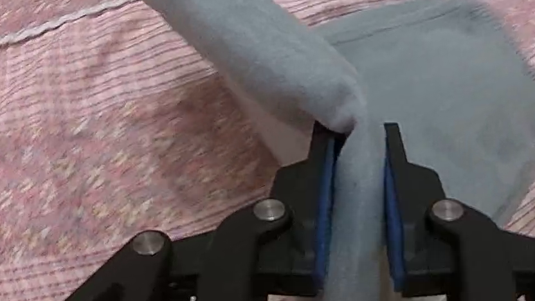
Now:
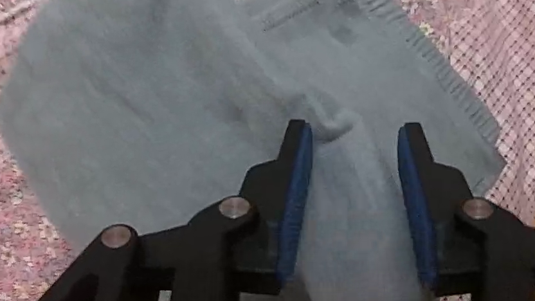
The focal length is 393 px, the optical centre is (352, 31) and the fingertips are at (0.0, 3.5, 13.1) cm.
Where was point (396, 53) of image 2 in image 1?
[499, 48]
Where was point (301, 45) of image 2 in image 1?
[437, 35]
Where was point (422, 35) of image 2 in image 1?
[514, 42]
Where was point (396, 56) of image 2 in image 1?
[499, 50]
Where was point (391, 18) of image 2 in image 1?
[497, 28]
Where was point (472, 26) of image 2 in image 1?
out of view
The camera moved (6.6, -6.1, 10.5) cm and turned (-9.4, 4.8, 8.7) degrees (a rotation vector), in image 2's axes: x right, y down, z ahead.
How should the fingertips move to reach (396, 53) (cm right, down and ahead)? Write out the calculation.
Match in image 1: (499, 48)
Lens distortion: small
With the camera's turn undone = (499, 48) rotated by (9.4, -4.8, -8.7) degrees = (460, -36)
Shift in y = -36 - 53 = -89 px
Pixels from centre = -36 - 31 = -67 px
Depth = (focal length × move down - pixels from centre × move ahead) / shift = (393 × (-6.1) - (-67) × 10.5) / (-89) = (-2397.3 - (-703.5)) / (-89) = -1693.8 / (-89) = 19.0 cm
Right of the camera = (x - centre x) × depth / focal length = (396 - 352) × 19.0 / 393 = 2.1 cm
Down from the camera = (y - centre y) × depth / focal length = (53 - 31) × 19.0 / 393 = 1.1 cm
From the fingertips = (right, down, depth) - fingertips = (2.1, 1.1, 19.0) - (0.0, 3.5, 13.1) = (2.1, -2.4, 5.9) cm
Between the fingers? no
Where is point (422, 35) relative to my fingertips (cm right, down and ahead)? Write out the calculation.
Match in image 1: (514, 42)
Lens distortion: small
With the camera's turn undone = (514, 42) rotated by (9.4, -4.8, -8.7) degrees = (474, -44)
Shift in y = -44 - 35 = -79 px
Pixels from centre = -44 - 31 = -75 px
Depth = (focal length × move down - pixels from centre × move ahead) / shift = (393 × (-6.1) - (-75) × 10.5) / (-79) = (-2397.3 - (-787.5)) / (-79) = -1609.8 / (-79) = 20.4 cm
Right of the camera = (x - centre x) × depth / focal length = (422 - 352) × 20.4 / 393 = 3.6 cm
Down from the camera = (y - centre y) × depth / focal length = (35 - 31) × 20.4 / 393 = 0.2 cm
From the fingertips = (right, down, depth) - fingertips = (3.6, 0.2, 20.4) - (0.0, 3.5, 13.1) = (3.6, -3.3, 7.3) cm
Between the fingers? no
